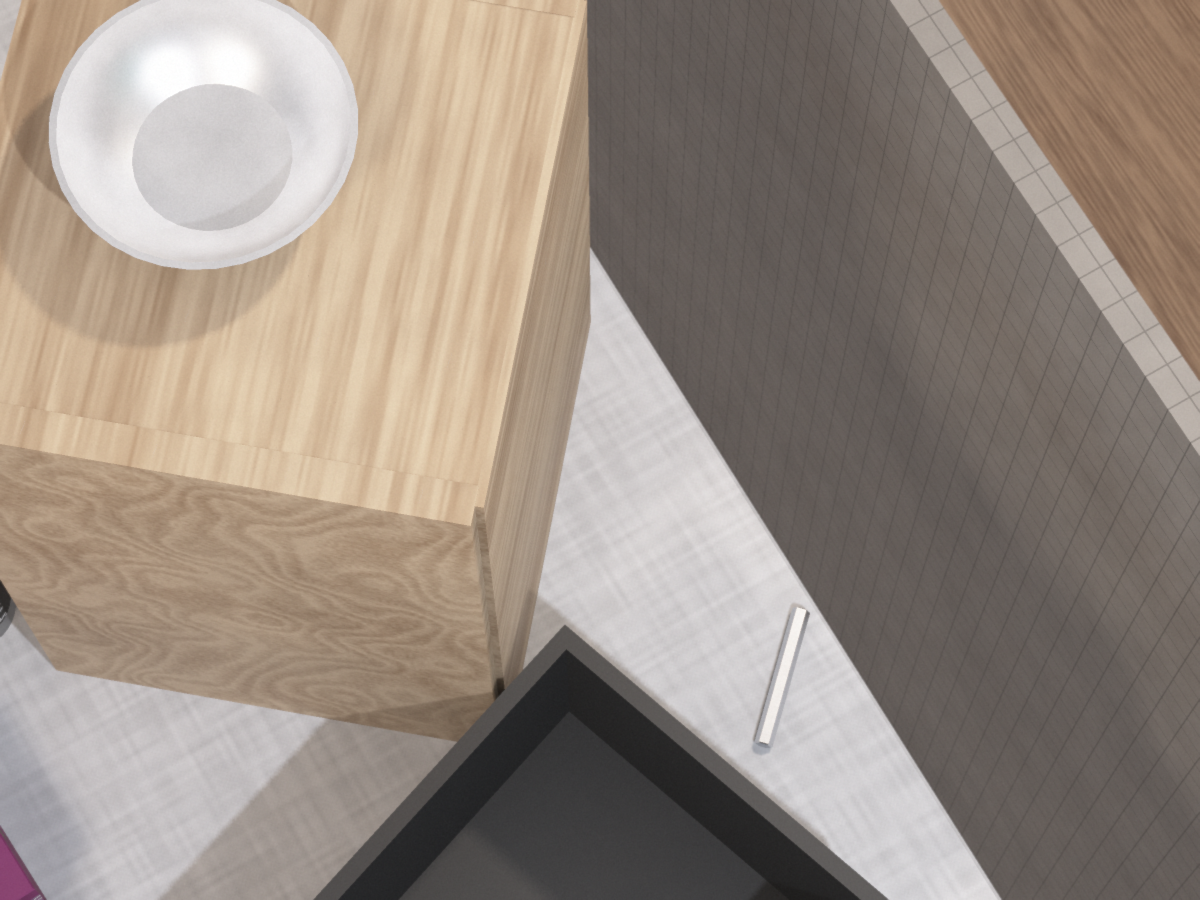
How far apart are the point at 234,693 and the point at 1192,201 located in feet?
4.111

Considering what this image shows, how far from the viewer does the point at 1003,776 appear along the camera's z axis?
2.195 m

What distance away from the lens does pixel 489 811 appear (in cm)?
161.4

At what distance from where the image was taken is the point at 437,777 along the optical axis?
1500mm

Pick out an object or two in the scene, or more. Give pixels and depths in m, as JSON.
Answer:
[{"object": "bowl", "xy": [203, 130], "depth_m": 1.327}]

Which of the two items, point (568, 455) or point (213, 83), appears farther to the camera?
point (568, 455)

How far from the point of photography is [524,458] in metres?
1.432

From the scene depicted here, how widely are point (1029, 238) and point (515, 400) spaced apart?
0.350 metres

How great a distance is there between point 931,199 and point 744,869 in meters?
0.357

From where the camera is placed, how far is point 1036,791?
2.133m

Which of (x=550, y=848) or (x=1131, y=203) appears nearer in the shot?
(x=550, y=848)

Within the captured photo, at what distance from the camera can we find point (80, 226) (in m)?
1.318

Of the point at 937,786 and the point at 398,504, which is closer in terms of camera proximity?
the point at 398,504

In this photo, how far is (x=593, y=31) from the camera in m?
2.185

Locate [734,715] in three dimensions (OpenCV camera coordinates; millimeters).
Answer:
(66, 131, 1632)

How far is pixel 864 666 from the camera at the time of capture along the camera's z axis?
7.943ft

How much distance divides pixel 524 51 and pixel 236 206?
0.438ft

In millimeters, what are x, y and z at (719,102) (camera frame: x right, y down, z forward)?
(71, -208, 1981)
